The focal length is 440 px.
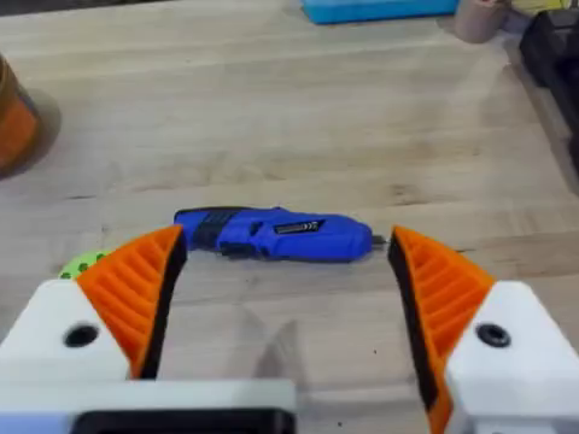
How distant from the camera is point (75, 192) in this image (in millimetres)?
519

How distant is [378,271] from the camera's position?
0.485 metres

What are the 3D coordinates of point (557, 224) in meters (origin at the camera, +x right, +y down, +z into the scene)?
(0.302, 0.009, 0.506)

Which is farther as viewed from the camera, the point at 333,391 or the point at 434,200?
the point at 434,200

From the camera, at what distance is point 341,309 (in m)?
0.470

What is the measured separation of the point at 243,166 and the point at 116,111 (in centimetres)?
18.6

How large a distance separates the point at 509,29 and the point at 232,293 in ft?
1.683

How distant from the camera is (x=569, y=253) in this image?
494 mm

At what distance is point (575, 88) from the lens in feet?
1.706

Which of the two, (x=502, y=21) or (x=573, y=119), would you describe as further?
(x=502, y=21)

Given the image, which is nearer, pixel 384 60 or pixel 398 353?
pixel 398 353

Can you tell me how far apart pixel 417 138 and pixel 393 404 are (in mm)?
308

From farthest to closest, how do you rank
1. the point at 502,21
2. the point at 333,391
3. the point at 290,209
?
the point at 502,21 > the point at 290,209 > the point at 333,391

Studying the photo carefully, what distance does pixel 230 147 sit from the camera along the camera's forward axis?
54.2cm

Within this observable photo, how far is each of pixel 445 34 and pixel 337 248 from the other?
366 mm

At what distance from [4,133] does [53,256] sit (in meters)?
0.147

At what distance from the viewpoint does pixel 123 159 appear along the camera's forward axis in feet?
1.757

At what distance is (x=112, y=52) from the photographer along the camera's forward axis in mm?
597

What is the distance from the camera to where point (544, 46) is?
1.751ft

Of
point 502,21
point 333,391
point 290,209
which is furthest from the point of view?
point 502,21

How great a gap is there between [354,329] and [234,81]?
0.348 meters

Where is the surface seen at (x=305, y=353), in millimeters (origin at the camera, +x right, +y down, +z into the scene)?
(16, 140, 453)

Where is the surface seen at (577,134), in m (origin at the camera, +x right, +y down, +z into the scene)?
(0.321, -0.093, 0.502)
